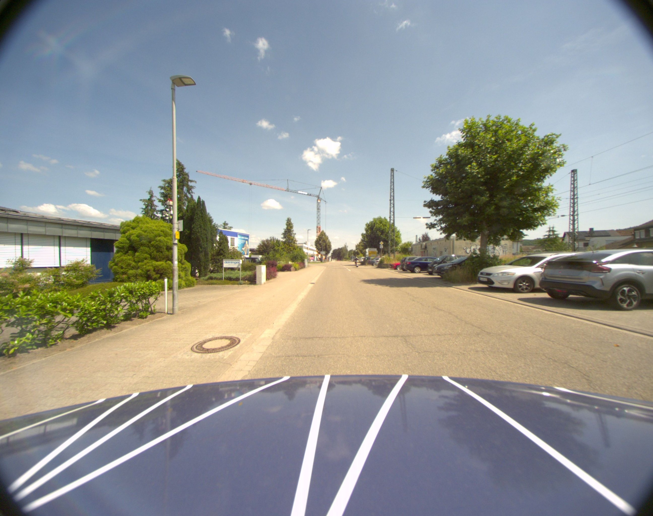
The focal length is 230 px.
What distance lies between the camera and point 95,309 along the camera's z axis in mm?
4642

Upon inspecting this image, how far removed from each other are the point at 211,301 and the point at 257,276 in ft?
14.0

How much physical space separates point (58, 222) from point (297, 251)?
28.0 meters

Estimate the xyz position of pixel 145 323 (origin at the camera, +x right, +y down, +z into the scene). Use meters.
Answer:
(-4.68, 1.61, 5.87)

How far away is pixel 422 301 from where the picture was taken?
8364mm

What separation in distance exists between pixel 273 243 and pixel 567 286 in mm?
40407

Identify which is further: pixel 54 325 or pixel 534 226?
pixel 534 226

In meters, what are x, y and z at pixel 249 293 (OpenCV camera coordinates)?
(-3.70, 1.56, 10.76)

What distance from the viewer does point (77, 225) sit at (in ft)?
37.0

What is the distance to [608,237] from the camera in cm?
5392

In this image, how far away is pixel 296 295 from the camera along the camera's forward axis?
996 cm

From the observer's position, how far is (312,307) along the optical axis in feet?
25.7

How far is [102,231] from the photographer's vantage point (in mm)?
12241

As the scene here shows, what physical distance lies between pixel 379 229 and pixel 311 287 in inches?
1233

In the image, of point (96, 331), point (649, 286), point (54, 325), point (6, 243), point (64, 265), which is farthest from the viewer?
point (64, 265)

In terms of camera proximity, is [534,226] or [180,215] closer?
[534,226]

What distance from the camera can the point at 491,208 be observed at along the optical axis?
11.0m

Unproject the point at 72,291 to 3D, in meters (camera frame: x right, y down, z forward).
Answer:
(-10.26, 1.22, 9.21)

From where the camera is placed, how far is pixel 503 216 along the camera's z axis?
450 inches

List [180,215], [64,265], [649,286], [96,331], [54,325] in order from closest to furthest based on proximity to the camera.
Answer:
[54,325], [96,331], [649,286], [64,265], [180,215]

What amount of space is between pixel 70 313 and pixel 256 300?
17.2ft

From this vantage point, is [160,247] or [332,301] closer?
[332,301]

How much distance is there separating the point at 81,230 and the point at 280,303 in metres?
11.4
